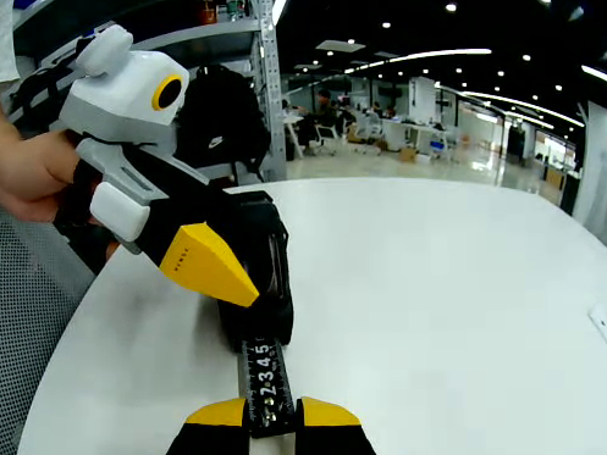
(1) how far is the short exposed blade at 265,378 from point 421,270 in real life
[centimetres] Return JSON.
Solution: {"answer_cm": 19.6}
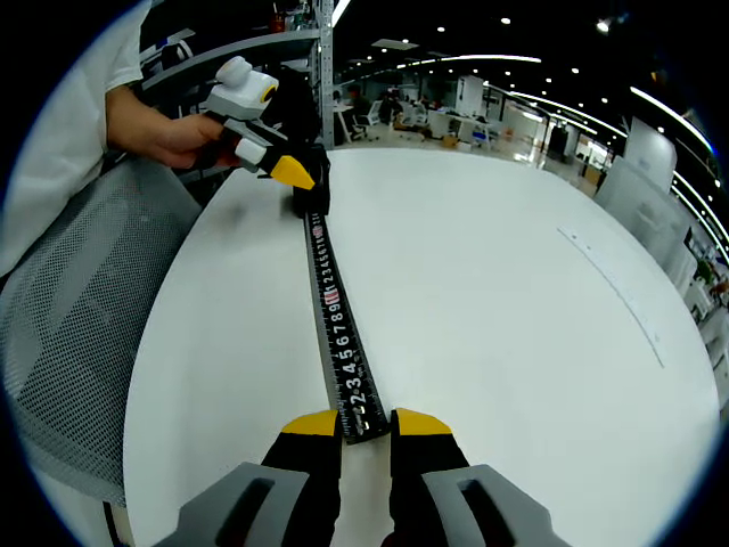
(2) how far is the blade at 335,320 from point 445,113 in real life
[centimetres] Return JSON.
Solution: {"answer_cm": 528.6}
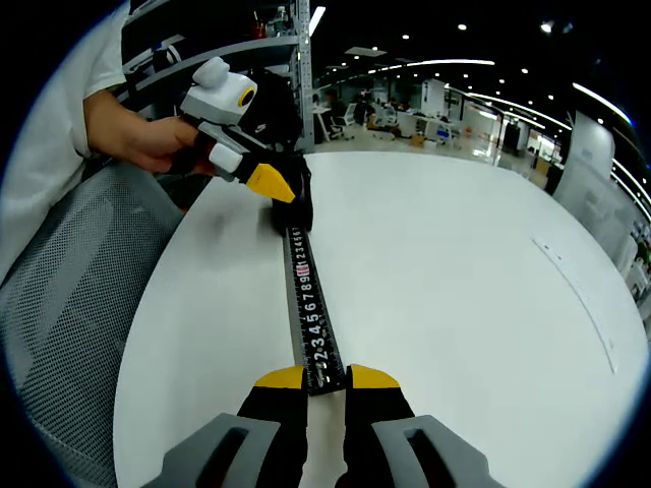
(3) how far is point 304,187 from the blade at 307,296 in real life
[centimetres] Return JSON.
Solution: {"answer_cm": 13.5}
